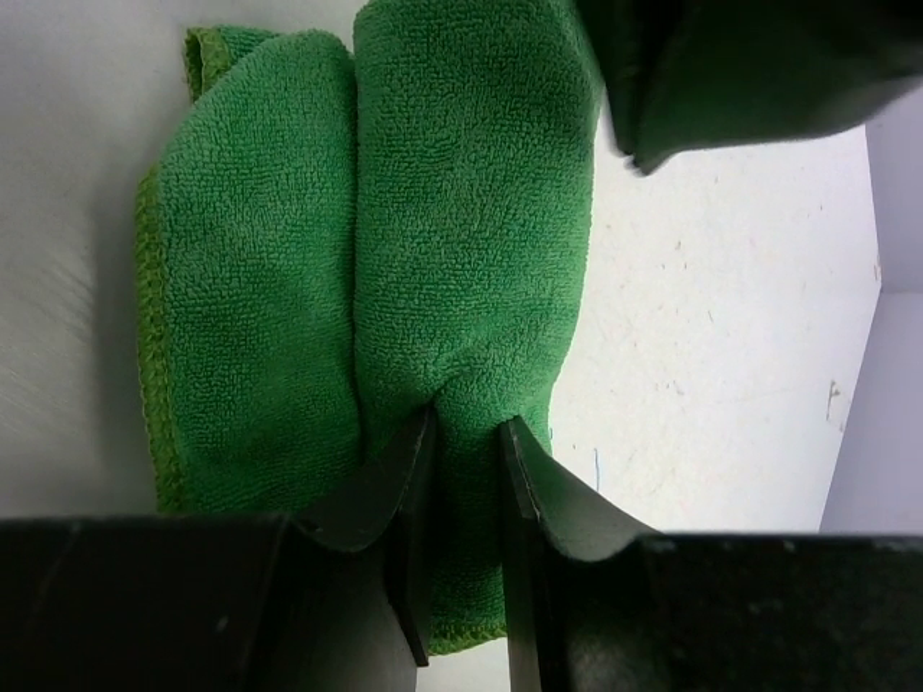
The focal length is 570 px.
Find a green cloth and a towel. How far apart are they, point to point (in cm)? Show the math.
Green cloth: at (453, 303), depth ≈ 12.5 cm
Towel: at (479, 90), depth ≈ 12.0 cm
Offset in the image plane ≈ 4.5 cm
Depth offset = 12.5 − 12.0 = 0.5 cm
Straight-line distance = √(offset in the image plane² + depth offset²) = √(4.5² + 0.5²) = 4.5 cm
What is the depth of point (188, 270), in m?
0.109
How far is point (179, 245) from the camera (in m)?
0.108
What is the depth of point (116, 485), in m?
0.124
